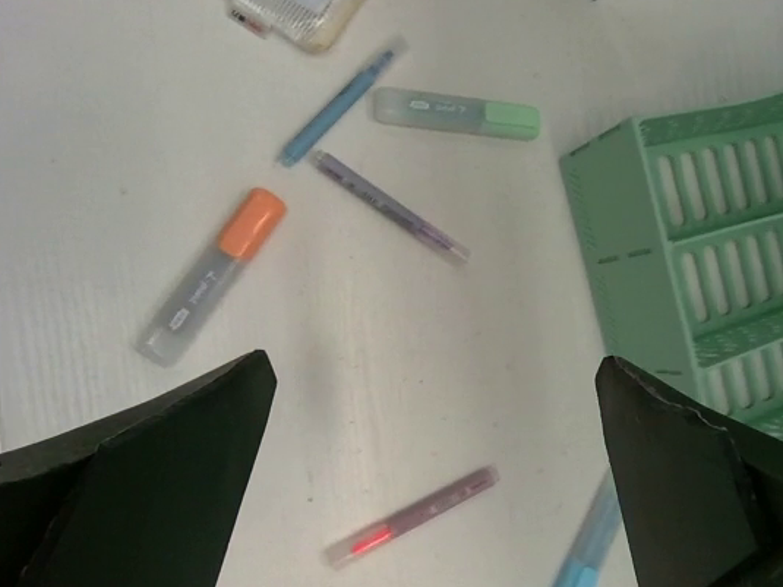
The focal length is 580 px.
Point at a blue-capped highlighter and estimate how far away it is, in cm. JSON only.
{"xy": [584, 574], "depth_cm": 39.5}
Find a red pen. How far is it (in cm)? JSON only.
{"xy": [411, 517], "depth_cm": 36.7}
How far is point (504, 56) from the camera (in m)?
0.418
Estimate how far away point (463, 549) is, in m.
0.382
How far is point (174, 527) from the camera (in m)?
0.101
